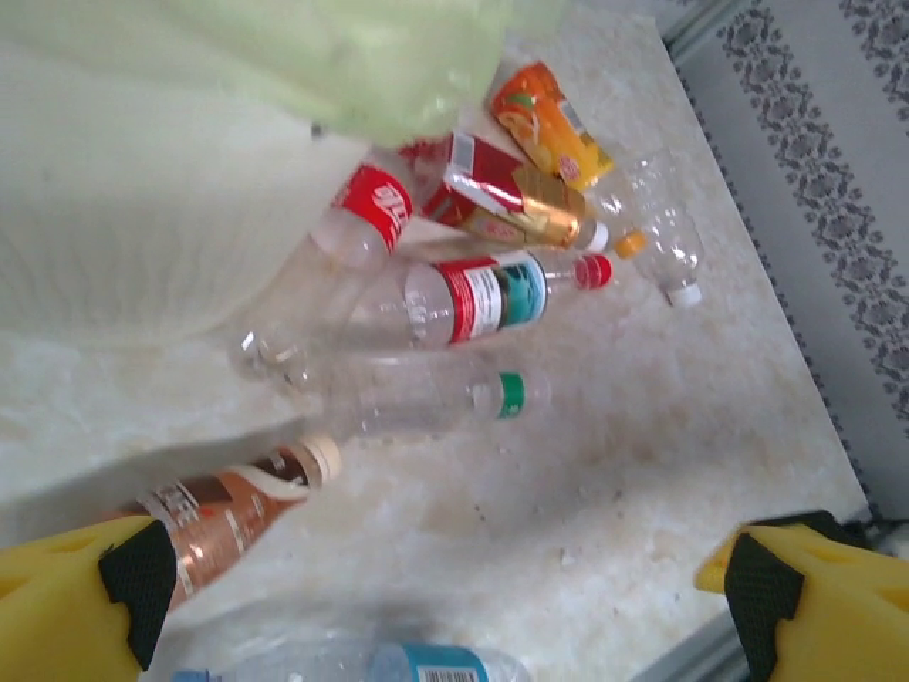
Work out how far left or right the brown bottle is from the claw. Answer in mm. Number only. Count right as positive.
-116
